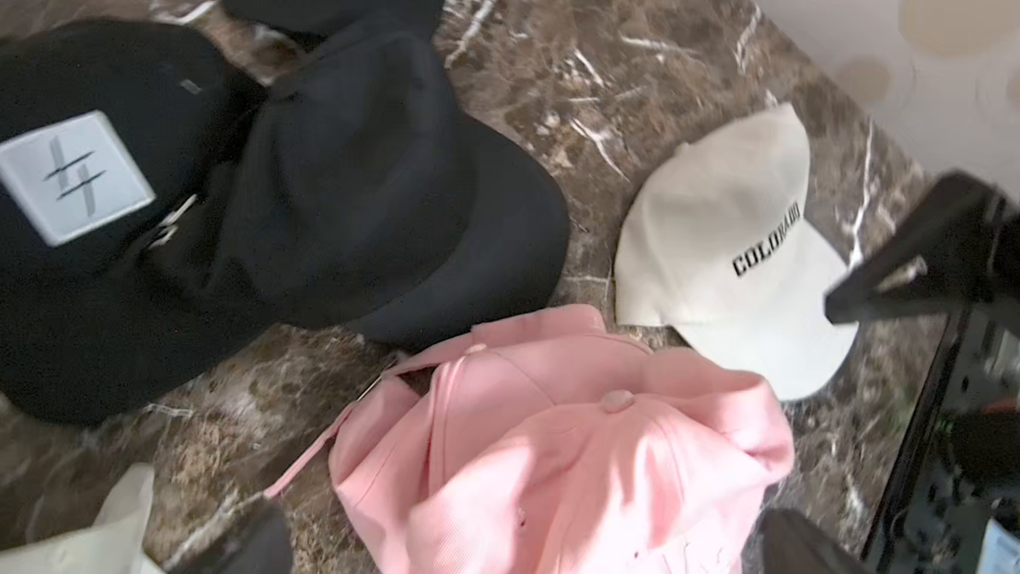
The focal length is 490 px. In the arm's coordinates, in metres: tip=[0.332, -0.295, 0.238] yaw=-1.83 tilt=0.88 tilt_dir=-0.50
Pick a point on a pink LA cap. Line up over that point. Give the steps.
Pink LA cap: pixel (552, 491)
Where the gripper would land: (445, 496)
Offset right in the picture: about 0.044 m
Offset up in the picture: about 0.000 m
Picture right, in the arm's axes = (cos(yaw), sin(yaw)) = (cos(-1.83), sin(-1.83)) = (-0.256, -0.967)
Picture up, in the arm's axes = (-sin(yaw), cos(yaw)) = (0.967, -0.256)
Move = offset right * picture right + offset up * picture up = 0.044 * (-0.256, -0.967) + 0.000 * (0.967, -0.256) = (-0.011, -0.043) m
Goal = tip + move = (0.332, -0.295) + (-0.011, -0.043) = (0.321, -0.338) m
Length of the move = sqrt((-0.011)^2 + (-0.043)^2) = 0.044 m
Lined up to begin with (within 0.02 m)? 0.044 >= 0.02, so no
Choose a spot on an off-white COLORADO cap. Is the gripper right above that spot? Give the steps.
Off-white COLORADO cap: pixel (727, 267)
Where the gripper would land: (445, 496)
Offset right in the picture: about 0.224 m
Offset up in the picture: about 0.143 m
Picture right, in the arm's axes = (cos(yaw), sin(yaw)) = (cos(-1.83), sin(-1.83)) = (-0.256, -0.967)
Picture up, in the arm's axes = (-sin(yaw), cos(yaw)) = (0.967, -0.256)
Move = offset right * picture right + offset up * picture up = 0.224 * (-0.256, -0.967) + 0.143 * (0.967, -0.256) = (0.081, -0.253) m
Goal = tip + move = (0.332, -0.295) + (0.081, -0.253) = (0.413, -0.548) m
Length of the move = sqrt(0.081^2 + (-0.253)^2) = 0.266 m
Lined up (within 0.02 m)? 0.266 >= 0.02, so no
